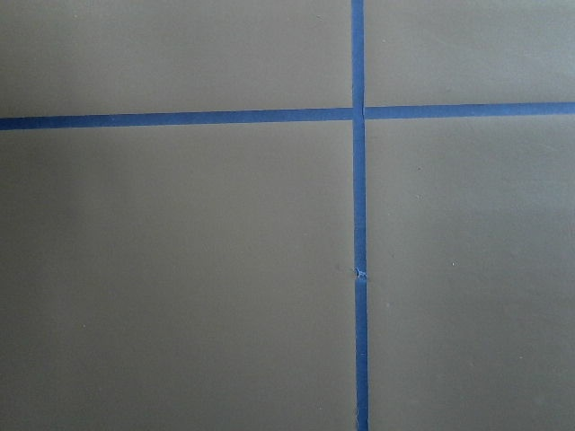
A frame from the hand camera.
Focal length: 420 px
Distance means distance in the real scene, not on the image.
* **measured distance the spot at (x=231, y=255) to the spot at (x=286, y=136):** 10.9 cm
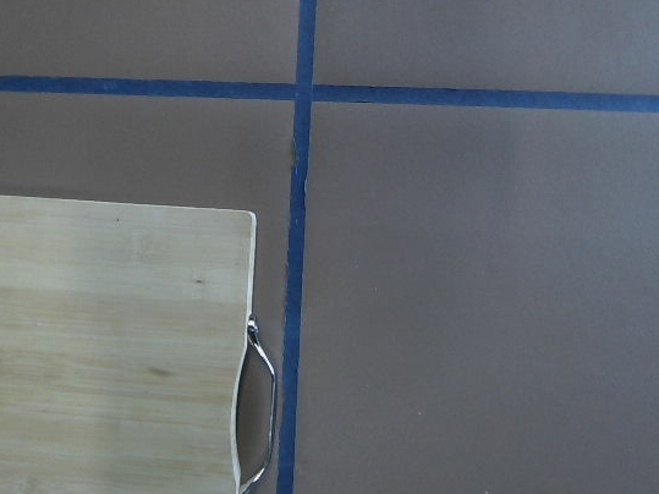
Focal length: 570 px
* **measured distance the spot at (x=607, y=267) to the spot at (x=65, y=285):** 32.6 cm
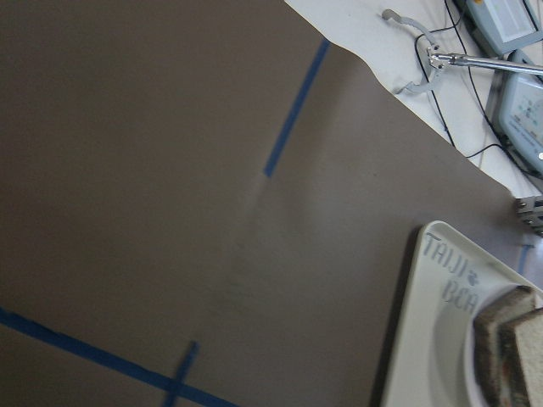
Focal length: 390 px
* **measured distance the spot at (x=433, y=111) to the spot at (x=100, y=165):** 57.1 cm
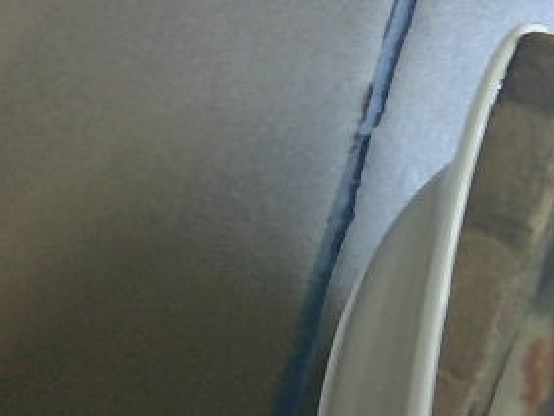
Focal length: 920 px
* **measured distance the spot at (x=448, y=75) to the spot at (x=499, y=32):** 3.4 cm
